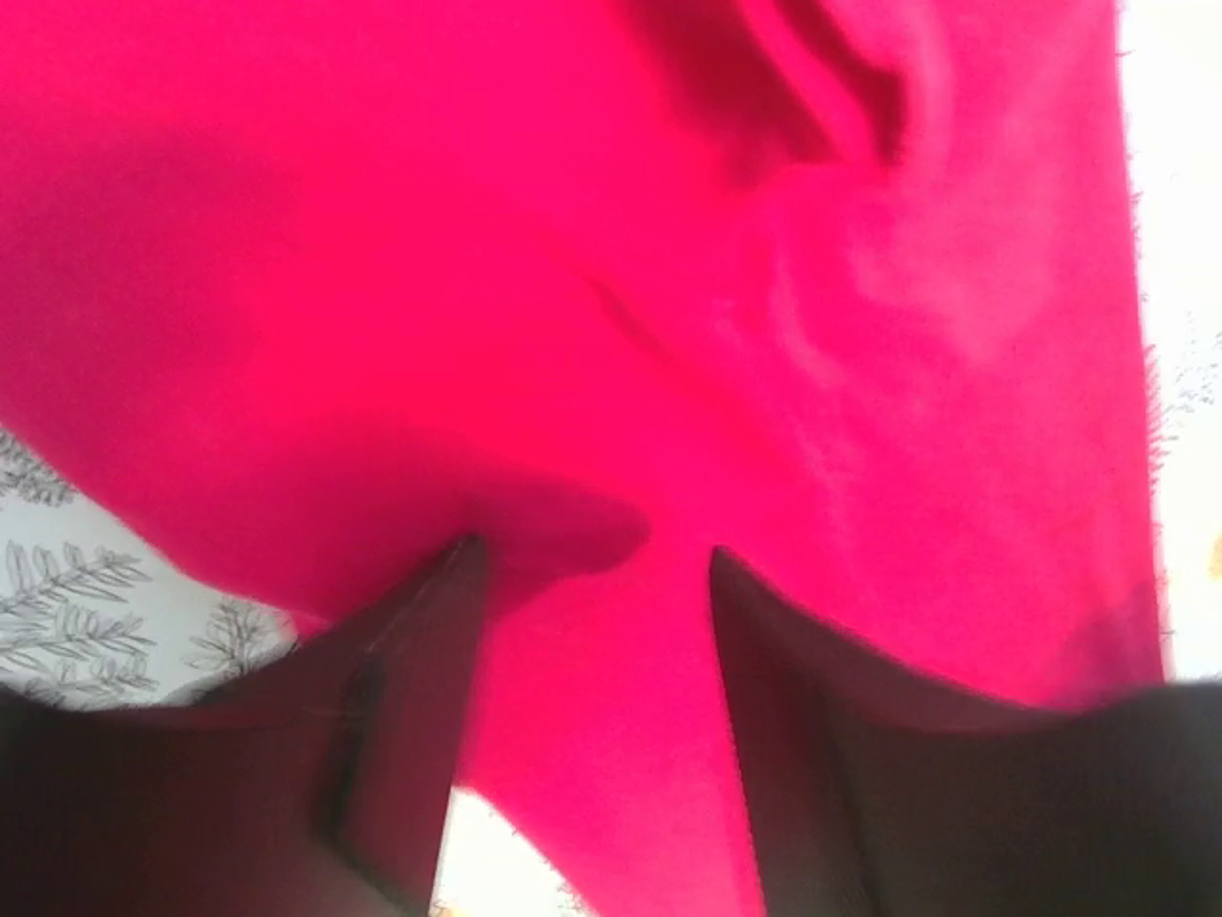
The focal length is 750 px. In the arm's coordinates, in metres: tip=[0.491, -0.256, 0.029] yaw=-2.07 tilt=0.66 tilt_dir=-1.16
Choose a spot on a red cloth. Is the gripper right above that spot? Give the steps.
Red cloth: pixel (621, 287)
Where the gripper would land: (571, 537)
Gap right in the image ≈ 0.010 m
Gap up in the image ≈ 0.051 m
Image right, in the arm's axes = (cos(yaw), sin(yaw)) = (cos(-2.07), sin(-2.07)) = (-0.479, -0.878)
Image up, in the arm's axes = (-sin(yaw), cos(yaw)) = (0.878, -0.479)
Move = gap right × image right + gap up × image up = 0.010 × (-0.479, -0.878) + 0.051 × (0.878, -0.479) = (0.040, -0.033) m
Target = tip + move = (0.491, -0.256) + (0.040, -0.033) = (0.531, -0.289) m
Distance to move = √(0.040² + (-0.033)²) = 0.052 m
Lined up (within 0.02 m)? 0.052 ≥ 0.02, so no
